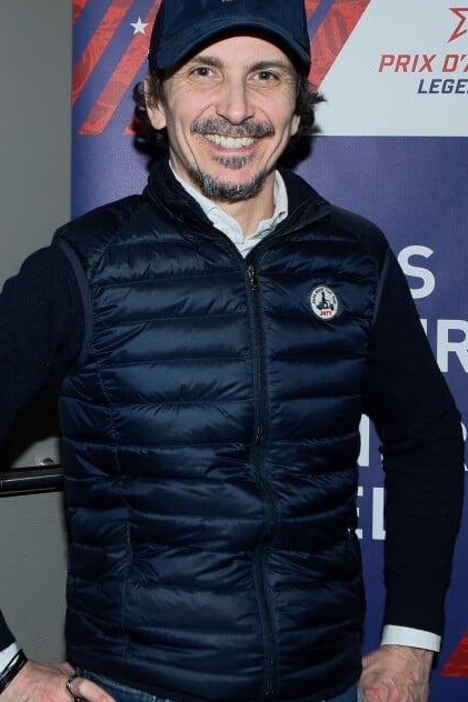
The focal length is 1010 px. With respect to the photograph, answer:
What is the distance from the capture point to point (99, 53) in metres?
1.83

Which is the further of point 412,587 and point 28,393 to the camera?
point 412,587

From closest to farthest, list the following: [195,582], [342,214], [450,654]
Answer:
1. [195,582]
2. [342,214]
3. [450,654]

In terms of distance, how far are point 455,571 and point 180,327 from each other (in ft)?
2.72

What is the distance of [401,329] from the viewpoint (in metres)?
1.60

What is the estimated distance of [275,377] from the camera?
1421 mm

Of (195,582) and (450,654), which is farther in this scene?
(450,654)

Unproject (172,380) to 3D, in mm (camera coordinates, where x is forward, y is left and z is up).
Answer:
(1397, 84, -41)

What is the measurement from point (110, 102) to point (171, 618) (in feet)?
3.13

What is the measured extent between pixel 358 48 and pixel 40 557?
4.17 feet

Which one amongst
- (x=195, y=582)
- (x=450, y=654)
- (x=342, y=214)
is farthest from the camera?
(x=450, y=654)

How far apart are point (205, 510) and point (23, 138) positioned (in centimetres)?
110

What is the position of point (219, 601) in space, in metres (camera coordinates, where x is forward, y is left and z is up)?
(1.36, 0.02, -0.33)

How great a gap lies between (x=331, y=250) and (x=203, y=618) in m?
0.57

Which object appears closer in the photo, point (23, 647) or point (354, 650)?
point (354, 650)

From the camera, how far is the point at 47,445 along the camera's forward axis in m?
2.19

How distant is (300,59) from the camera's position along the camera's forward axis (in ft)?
4.94

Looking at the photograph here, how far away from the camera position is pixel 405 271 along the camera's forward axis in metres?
1.87

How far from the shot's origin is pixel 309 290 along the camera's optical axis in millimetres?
1487

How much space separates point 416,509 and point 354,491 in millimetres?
192

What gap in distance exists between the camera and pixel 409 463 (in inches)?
66.5

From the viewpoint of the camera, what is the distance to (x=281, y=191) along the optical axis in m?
1.59

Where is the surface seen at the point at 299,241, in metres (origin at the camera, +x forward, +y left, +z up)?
(1.51, -0.10, 0.16)
